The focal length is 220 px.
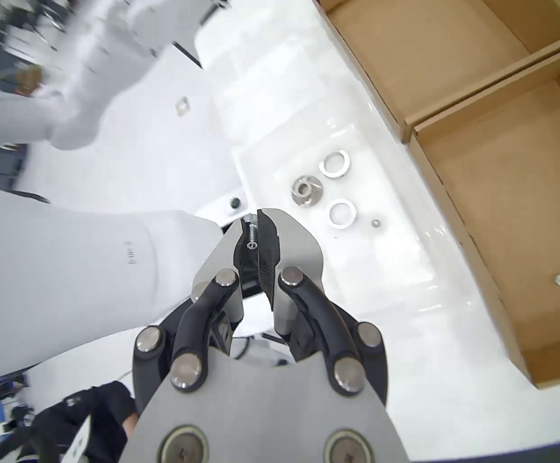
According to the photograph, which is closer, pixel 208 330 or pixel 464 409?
pixel 208 330

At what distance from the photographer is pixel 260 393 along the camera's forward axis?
0.055m

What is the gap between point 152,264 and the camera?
343mm

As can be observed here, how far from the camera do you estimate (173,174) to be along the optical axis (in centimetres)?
159.2

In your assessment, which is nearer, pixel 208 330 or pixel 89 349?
pixel 208 330

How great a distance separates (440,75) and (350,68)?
0.461ft

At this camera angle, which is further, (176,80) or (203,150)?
(176,80)

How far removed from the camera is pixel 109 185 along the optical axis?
2.027 meters

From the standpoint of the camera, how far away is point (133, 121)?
1898mm

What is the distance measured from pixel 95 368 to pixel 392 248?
2.642 metres

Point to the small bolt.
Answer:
[251,234]

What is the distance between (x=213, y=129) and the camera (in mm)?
1376

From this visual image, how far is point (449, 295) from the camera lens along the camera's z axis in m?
0.297

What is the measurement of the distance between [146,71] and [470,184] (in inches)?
21.48

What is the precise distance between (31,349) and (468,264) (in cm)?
55.3

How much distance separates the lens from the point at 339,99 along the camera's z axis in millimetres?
367

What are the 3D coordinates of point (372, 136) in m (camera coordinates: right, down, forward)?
(0.146, -0.152, 0.344)

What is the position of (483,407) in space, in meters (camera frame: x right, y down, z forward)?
(0.275, 0.238, 0.274)
